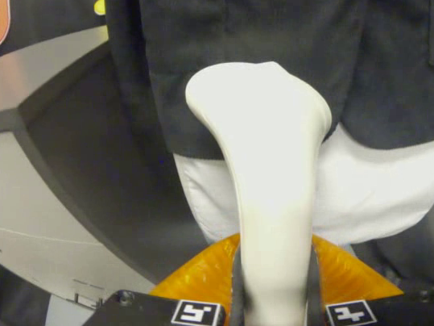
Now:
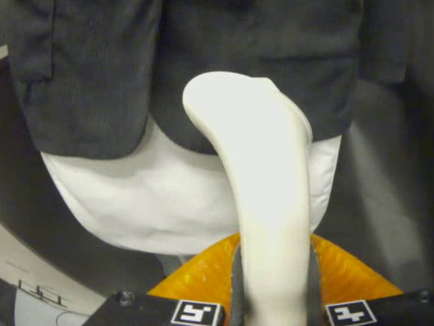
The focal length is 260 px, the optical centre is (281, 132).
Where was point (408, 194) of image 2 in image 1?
out of view
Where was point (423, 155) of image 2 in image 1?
out of view
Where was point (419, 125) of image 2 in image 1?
out of view
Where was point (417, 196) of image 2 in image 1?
out of view
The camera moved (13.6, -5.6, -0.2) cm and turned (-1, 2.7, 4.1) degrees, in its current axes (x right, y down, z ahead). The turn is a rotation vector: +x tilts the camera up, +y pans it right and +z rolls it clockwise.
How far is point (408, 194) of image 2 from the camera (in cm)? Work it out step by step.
Match in image 1: out of view, so can't triangulate
Depth ≈ 52.9 cm
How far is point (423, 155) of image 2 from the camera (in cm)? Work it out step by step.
Match in image 1: out of view, so can't triangulate
Depth ≈ 48.3 cm
